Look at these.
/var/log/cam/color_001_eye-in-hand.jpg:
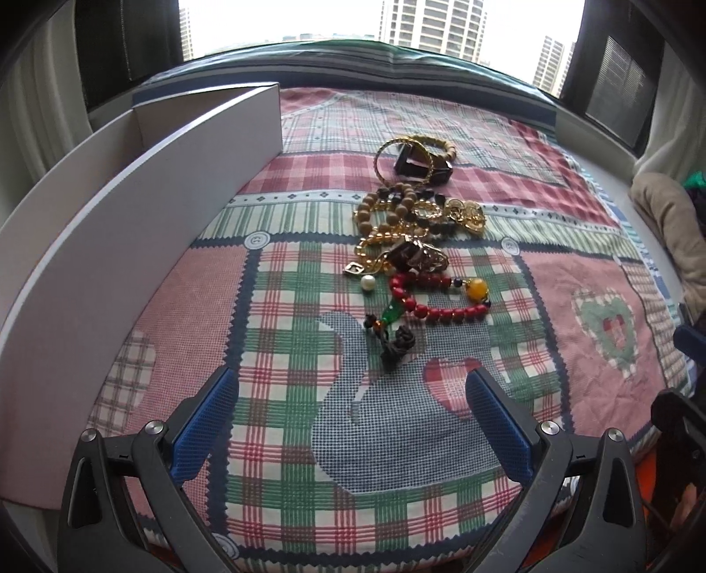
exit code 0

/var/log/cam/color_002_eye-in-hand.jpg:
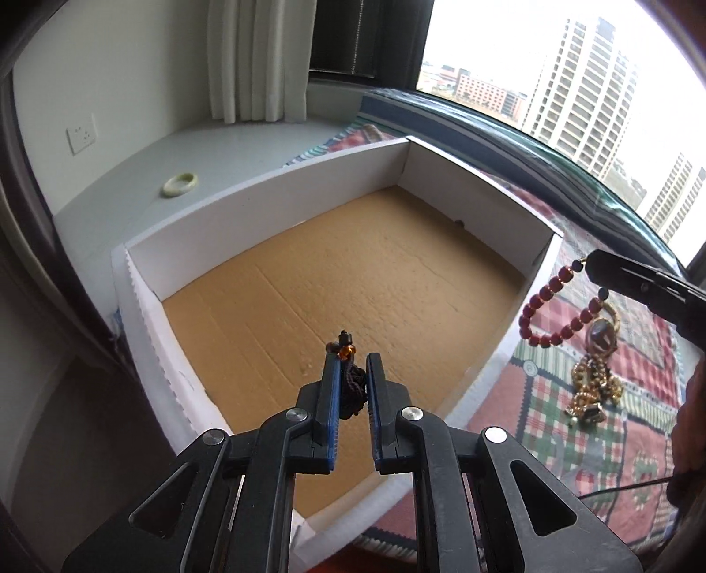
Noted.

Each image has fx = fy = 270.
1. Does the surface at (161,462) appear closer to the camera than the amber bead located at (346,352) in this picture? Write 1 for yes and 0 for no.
0
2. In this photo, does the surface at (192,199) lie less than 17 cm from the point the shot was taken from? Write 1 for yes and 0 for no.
0
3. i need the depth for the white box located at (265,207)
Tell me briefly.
Roughly 31.0 cm.
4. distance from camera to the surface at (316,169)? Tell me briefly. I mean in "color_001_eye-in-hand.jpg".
About 29.4 cm.
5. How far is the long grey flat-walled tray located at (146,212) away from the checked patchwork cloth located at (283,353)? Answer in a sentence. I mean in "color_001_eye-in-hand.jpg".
My estimate is 14.5 cm.
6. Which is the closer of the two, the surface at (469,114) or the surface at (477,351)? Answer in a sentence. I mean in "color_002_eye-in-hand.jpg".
That's the surface at (477,351).
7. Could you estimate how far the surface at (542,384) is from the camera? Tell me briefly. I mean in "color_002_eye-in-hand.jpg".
Roughly 26.4 cm.
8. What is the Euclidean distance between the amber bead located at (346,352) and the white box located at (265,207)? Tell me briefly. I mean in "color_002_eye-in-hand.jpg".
Close to 25.0 cm.
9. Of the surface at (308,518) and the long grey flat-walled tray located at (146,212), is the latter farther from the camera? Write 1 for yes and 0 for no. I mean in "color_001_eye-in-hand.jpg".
1
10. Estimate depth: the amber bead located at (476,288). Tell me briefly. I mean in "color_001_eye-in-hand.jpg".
About 19.6 cm.
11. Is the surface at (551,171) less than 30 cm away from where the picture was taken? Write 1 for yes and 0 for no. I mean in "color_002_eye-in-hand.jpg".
0
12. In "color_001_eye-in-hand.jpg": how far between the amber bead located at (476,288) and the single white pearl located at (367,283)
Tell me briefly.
Approximately 8.6 cm.
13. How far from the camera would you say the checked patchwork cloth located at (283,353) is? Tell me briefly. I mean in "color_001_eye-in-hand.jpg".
16.8 cm from the camera.
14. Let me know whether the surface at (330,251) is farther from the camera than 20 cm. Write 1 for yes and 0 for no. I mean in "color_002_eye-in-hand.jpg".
1
